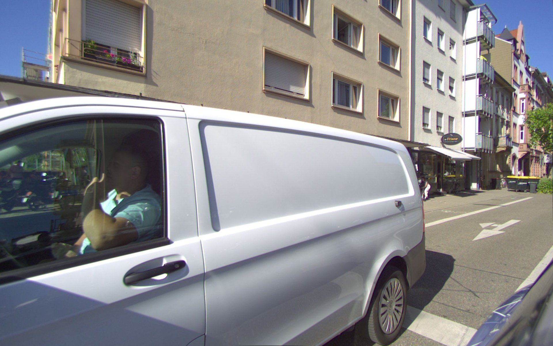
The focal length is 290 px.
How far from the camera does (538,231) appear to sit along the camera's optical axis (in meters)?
7.38

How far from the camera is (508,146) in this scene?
28.0 m

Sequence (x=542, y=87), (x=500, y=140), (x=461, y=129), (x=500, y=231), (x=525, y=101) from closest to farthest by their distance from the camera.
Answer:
(x=500, y=231) < (x=461, y=129) < (x=500, y=140) < (x=525, y=101) < (x=542, y=87)

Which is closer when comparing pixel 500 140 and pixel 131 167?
pixel 131 167

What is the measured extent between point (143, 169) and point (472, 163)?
30.4 meters

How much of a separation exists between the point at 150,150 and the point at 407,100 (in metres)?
17.5

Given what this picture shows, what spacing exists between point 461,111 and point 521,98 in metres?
21.6

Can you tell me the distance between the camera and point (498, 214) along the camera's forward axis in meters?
10.5

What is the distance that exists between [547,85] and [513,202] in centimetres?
4968

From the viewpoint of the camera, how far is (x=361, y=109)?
1358 centimetres

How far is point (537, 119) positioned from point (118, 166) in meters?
35.1

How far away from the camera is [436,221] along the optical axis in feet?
29.9

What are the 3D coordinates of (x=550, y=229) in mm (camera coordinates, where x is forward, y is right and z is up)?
(7777, 7546, -1569)

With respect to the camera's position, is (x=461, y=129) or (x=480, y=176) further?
(x=480, y=176)

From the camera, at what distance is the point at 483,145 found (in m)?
21.6

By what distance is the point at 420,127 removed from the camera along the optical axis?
1750 cm

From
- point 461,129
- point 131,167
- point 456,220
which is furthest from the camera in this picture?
point 461,129

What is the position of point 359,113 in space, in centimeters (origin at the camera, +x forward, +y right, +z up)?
(1338, 408, 254)

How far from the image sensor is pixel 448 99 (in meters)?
20.4

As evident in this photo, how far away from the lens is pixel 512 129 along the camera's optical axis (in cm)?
3318

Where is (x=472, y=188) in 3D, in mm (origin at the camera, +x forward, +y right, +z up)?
(24791, 17319, -1560)

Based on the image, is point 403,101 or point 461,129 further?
point 461,129

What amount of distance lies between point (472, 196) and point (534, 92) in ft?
98.8
